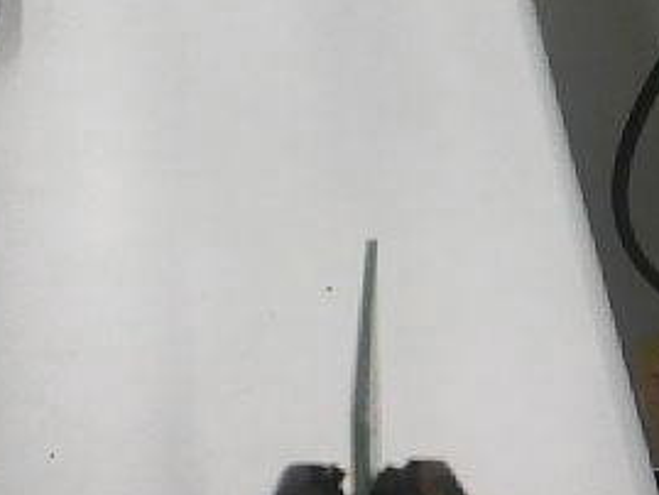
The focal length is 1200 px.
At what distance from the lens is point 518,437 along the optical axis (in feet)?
1.11

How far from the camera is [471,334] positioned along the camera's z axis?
354mm

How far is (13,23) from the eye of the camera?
0.41m

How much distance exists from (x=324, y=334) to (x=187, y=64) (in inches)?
4.35

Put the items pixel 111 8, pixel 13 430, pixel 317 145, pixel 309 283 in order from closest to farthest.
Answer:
pixel 13 430 < pixel 309 283 < pixel 317 145 < pixel 111 8

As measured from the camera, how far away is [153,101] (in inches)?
15.67

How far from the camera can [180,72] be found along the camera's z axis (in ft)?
1.32

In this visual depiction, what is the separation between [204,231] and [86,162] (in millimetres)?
46

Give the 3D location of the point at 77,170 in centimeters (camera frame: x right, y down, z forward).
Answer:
(-8.0, -2.4, 38.5)

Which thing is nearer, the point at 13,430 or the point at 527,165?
the point at 13,430

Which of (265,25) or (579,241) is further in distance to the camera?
(265,25)

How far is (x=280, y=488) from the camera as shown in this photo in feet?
0.38

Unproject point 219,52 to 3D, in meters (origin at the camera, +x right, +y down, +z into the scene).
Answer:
(-0.037, -0.066, 0.407)

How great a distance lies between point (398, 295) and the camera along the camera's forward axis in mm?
361

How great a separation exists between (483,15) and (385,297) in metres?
0.11

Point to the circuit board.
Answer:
[363,354]

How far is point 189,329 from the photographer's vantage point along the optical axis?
357 millimetres

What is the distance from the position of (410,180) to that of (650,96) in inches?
3.90
